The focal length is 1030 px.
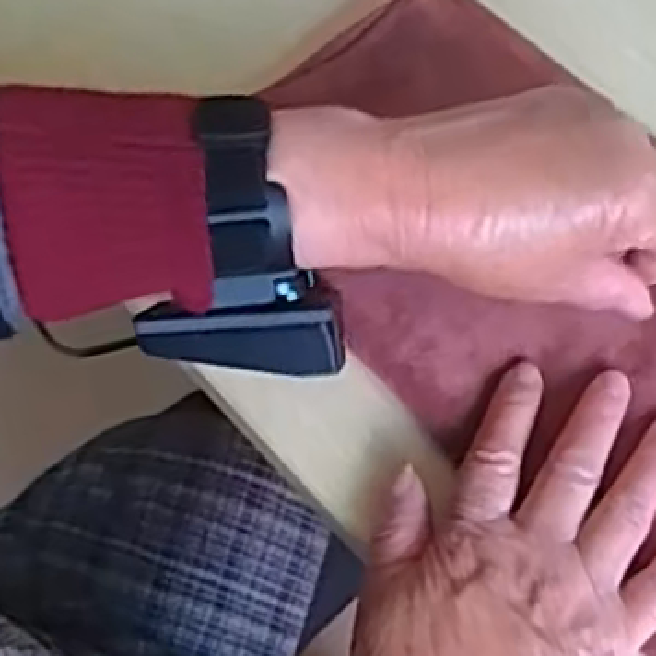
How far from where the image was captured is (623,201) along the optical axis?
334 mm

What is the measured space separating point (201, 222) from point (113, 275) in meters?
0.036

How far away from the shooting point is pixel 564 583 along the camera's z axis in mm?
329

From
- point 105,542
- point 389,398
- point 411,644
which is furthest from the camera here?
point 105,542

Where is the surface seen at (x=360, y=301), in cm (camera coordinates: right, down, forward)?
(1.3, -1.0, 39.5)

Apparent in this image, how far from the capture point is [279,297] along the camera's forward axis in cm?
36.1

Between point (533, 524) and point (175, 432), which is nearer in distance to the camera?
point (533, 524)

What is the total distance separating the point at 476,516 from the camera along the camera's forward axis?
1.134 ft

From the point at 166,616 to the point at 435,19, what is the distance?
31.6 centimetres

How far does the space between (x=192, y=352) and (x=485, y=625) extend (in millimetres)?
139

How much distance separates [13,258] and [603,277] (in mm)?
199

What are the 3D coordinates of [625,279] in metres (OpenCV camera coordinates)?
(0.112, -0.018, 0.380)

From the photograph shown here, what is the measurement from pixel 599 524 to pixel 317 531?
24.7 cm

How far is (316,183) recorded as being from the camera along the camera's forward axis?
33.0cm

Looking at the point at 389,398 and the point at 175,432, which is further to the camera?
the point at 175,432

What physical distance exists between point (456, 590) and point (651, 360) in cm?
12.5

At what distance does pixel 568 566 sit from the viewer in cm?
33.4

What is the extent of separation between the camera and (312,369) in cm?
37.3

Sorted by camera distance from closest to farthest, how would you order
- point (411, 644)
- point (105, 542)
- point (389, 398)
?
point (411, 644)
point (389, 398)
point (105, 542)

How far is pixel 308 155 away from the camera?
33.0 cm

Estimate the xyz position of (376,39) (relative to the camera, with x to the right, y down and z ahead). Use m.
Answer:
(0.022, -0.127, 0.466)

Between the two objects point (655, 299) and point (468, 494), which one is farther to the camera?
point (655, 299)

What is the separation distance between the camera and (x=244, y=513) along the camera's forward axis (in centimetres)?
55.1
